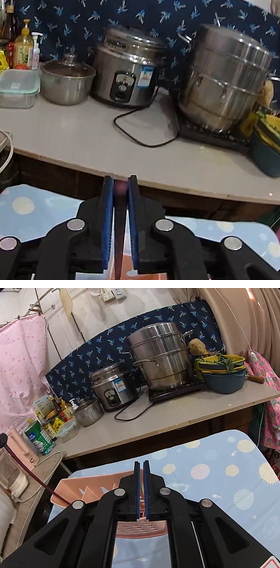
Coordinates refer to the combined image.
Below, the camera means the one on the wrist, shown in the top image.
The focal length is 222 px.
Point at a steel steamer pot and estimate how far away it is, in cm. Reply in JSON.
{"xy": [225, 81], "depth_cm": 59.1}
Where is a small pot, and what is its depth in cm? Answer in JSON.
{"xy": [66, 79], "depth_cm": 66.0}
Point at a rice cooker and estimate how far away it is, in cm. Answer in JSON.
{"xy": [127, 70], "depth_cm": 69.3}
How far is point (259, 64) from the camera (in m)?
0.553
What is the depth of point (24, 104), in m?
0.626
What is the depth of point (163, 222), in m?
0.079
